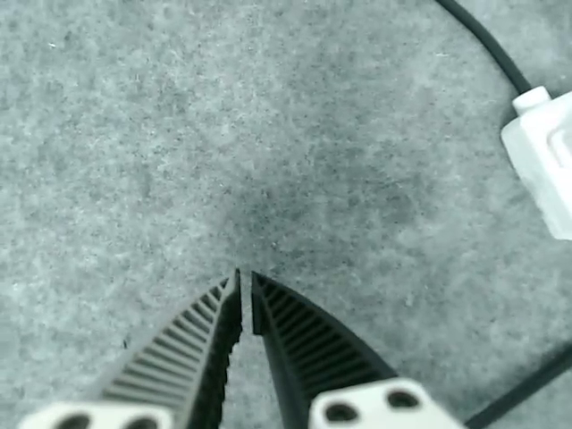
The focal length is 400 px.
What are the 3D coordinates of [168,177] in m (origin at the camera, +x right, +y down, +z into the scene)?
(-0.047, -0.015, 0.163)

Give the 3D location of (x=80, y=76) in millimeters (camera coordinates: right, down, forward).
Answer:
(-84, -57, 168)

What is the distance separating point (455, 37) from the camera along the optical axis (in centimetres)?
16.6

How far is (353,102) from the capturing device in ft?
0.54

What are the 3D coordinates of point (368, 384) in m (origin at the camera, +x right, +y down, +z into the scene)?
(0.017, 0.034, 0.080)

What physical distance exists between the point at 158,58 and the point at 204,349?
0.13 metres

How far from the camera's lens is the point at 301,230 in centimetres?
16.0

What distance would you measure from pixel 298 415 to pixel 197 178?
4.22 inches

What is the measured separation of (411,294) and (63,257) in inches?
5.41

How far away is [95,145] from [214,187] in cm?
5.2

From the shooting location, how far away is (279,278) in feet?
0.52

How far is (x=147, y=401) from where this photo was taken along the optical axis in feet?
0.25

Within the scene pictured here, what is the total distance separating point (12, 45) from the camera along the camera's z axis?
17.0 centimetres

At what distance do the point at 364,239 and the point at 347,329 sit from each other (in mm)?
66

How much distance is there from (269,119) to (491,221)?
9.7cm

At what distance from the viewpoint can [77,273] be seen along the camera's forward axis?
0.526 ft

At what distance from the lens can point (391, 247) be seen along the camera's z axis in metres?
0.16

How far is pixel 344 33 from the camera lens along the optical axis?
0.17m
